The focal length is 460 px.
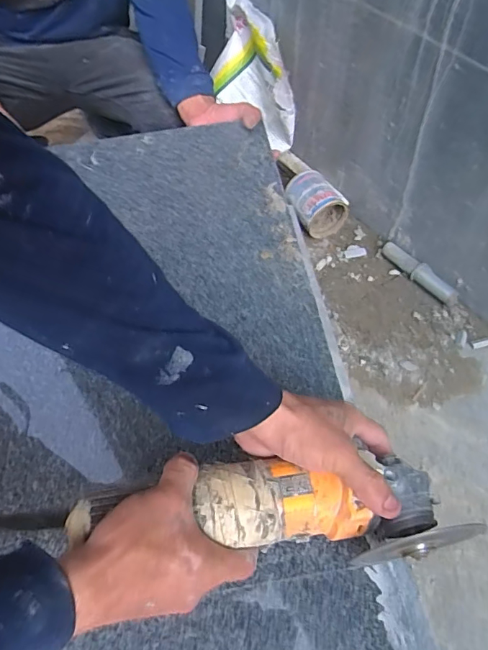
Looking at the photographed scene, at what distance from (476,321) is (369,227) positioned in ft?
1.032

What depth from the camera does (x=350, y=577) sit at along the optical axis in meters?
0.397

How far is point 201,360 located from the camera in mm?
305

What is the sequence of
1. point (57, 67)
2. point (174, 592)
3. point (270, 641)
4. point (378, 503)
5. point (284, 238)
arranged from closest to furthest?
point (174, 592) → point (378, 503) → point (270, 641) → point (284, 238) → point (57, 67)

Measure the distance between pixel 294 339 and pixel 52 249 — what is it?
0.328 meters

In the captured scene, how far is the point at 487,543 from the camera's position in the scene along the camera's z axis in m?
0.720

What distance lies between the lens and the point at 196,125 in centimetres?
74.3

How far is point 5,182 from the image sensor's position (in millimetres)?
228

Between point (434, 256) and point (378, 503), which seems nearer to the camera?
point (378, 503)

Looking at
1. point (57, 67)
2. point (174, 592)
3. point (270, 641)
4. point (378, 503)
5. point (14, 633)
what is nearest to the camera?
point (14, 633)

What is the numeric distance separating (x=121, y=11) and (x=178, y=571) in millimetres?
1005

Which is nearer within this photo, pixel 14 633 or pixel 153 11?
pixel 14 633

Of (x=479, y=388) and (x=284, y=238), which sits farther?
(x=479, y=388)

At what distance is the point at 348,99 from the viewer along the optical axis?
0.927 m

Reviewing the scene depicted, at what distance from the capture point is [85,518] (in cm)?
31.2

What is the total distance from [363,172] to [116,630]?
2.996ft

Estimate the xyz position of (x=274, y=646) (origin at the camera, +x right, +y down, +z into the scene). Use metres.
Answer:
(0.025, 0.259, 0.373)

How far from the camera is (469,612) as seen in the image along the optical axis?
66.8cm

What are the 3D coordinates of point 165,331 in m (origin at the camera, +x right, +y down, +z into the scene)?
(-0.048, 0.004, 0.286)

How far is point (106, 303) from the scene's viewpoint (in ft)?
0.859

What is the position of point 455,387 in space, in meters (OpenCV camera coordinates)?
(0.388, 0.115, 0.851)

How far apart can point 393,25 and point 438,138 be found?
0.638 ft

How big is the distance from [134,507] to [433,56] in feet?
2.548
